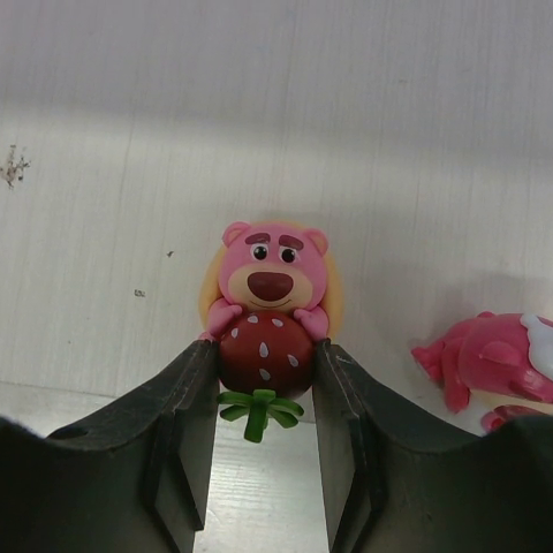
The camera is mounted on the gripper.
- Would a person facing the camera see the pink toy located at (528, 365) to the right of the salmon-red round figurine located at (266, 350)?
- no
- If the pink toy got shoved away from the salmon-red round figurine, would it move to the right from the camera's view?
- yes
